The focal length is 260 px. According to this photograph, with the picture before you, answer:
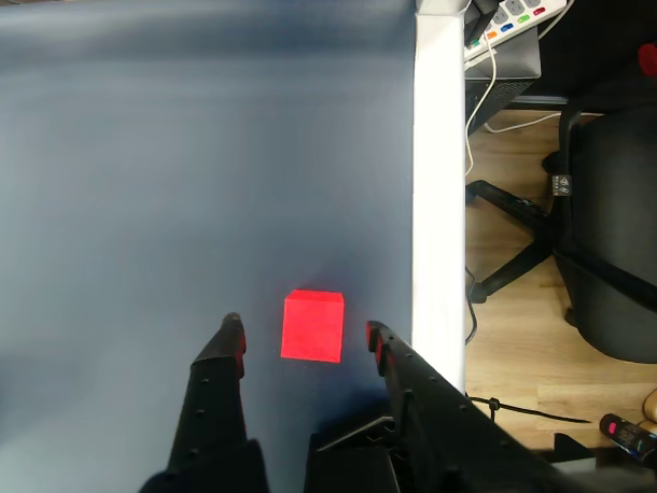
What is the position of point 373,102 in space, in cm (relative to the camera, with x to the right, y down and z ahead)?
(3.9, -12.7, 23.5)

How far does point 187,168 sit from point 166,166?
0.066 feet

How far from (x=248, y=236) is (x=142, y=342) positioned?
135 millimetres

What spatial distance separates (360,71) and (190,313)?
0.265m

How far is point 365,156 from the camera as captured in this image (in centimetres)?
23.5

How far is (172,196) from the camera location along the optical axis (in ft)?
0.771

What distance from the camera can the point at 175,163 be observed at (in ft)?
0.772

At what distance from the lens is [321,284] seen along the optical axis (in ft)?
0.767

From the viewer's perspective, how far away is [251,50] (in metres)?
0.234

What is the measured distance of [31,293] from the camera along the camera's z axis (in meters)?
0.235

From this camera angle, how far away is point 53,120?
0.235 metres

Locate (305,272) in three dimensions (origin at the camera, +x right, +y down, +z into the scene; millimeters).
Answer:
(-21, 24, 234)

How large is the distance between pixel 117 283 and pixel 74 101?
0.574 feet

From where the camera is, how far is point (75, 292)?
0.770ft
